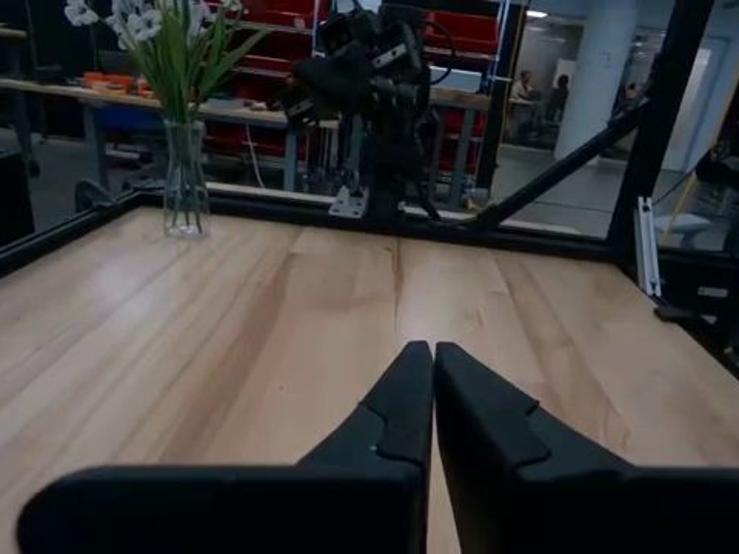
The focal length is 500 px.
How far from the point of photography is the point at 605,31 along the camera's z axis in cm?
441.8

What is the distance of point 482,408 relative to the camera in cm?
7.3

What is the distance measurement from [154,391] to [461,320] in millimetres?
297

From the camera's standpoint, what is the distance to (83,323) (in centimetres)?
44.0

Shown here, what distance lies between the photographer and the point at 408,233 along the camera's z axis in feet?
2.474

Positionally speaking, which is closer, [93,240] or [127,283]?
[127,283]

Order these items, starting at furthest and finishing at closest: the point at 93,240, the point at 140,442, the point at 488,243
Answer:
the point at 488,243
the point at 93,240
the point at 140,442

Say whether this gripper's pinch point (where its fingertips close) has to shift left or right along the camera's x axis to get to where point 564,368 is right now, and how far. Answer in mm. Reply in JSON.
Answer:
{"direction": "right", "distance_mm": 165}

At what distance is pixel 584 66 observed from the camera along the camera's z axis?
4.552 meters

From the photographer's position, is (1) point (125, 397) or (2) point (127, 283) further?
(2) point (127, 283)

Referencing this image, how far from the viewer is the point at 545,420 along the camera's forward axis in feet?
0.225

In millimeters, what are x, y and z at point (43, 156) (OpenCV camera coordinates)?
(-2700, -1002, 4243)

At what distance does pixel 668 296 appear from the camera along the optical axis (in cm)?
73.5

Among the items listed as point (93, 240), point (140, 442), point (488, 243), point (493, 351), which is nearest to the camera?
point (140, 442)

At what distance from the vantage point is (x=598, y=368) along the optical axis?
456mm

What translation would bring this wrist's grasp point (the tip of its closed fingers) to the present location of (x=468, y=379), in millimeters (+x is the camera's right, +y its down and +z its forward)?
(2, -3, -24)

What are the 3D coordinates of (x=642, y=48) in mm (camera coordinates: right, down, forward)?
(2495, -2086, 4413)

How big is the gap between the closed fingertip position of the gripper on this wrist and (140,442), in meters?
0.275

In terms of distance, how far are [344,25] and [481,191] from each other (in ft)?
10.478

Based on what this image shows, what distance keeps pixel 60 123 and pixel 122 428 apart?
4818 mm

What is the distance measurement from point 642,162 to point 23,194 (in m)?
2.593

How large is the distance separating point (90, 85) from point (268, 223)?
268.4cm

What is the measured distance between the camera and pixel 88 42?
11.763ft

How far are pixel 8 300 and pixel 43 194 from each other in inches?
136.60

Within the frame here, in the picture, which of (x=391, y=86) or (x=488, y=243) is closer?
(x=391, y=86)

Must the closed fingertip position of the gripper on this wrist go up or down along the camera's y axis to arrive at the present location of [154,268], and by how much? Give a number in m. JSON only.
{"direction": "up", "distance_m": 0.029}

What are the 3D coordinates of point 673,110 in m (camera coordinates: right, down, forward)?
(0.414, -0.227, 0.655)
